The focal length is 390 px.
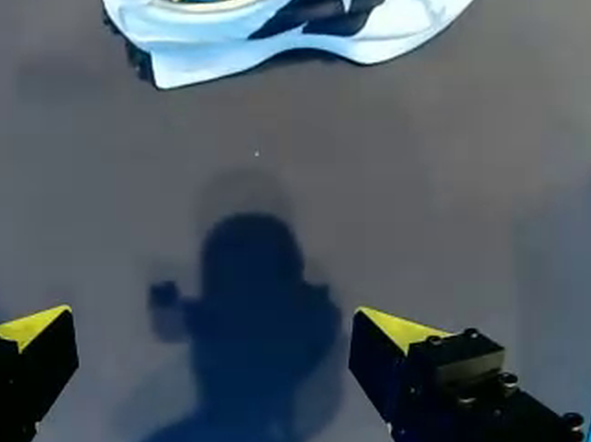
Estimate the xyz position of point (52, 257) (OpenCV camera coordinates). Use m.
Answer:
(-0.183, 0.033, 0.253)

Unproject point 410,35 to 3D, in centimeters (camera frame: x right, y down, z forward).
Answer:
(9.0, -13.0, 25.1)

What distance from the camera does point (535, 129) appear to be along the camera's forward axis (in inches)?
11.73

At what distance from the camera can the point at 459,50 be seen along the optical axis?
0.940 feet

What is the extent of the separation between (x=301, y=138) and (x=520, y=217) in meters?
0.204

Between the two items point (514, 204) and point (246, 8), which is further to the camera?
point (514, 204)

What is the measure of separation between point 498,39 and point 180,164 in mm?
300

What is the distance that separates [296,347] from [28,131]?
0.269 meters

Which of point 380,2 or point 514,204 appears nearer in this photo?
point 380,2

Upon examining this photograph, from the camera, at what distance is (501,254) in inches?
11.67

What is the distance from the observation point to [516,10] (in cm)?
29.4

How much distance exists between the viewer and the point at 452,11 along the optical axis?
24.3 cm

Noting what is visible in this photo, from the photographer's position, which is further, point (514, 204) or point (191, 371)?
point (514, 204)

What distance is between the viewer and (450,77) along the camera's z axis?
286 millimetres

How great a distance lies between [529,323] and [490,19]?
0.275m

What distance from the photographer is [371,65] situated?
277 millimetres

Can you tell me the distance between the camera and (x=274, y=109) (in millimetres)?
270

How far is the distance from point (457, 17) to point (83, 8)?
0.324 m

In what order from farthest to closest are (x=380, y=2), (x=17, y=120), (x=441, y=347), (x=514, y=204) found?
(x=514, y=204)
(x=17, y=120)
(x=380, y=2)
(x=441, y=347)

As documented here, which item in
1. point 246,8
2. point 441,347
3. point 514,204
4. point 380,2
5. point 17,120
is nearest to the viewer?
point 441,347

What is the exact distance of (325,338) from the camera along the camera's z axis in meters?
0.280

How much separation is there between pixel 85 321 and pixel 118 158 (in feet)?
0.426

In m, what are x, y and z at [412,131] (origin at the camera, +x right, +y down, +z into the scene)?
(0.091, -0.066, 0.283)
